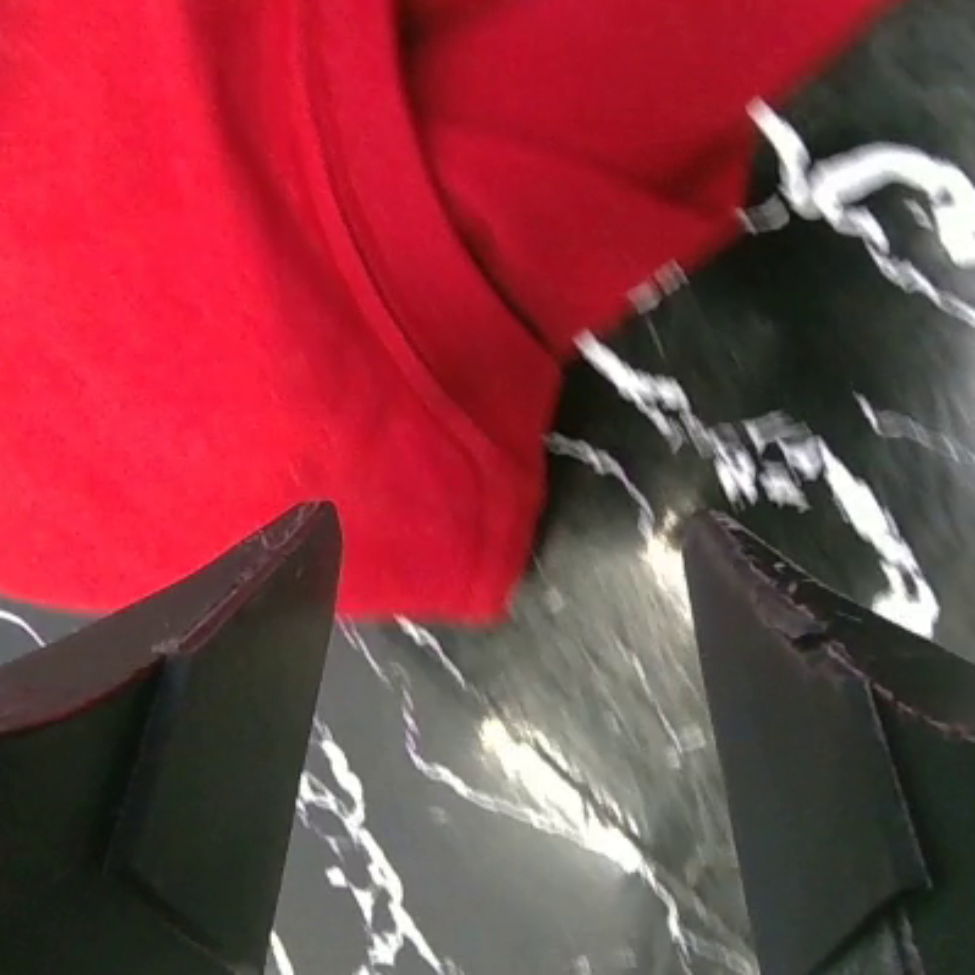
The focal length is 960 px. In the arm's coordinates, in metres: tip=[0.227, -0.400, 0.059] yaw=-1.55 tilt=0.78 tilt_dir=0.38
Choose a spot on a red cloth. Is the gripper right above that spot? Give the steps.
Red cloth: at (204, 169)
Going straight down, the gripper lands at: (589, 482)
Error right in the picture ~ -0.061 m
Error up in the picture ~ 0.059 m
Picture right, in the arm's axes = (cos(yaw), sin(yaw)) = (cos(-1.55), sin(-1.55)) = (0.021, -1.000)
Picture up, in the arm's axes = (-sin(yaw), cos(yaw)) = (1.000, 0.021)
Move = error right * picture right + error up * picture up = -0.061 * (0.021, -1.000) + 0.059 * (1.000, 0.021) = (0.058, 0.062) m
Goal = tip + move = (0.227, -0.400) + (0.058, 0.062) = (0.285, -0.338) m
Distance to move = sqrt(0.058**2 + 0.062**2) = 0.085 m
Lined up (within 0.02 m)? 0.085 >= 0.02, so no
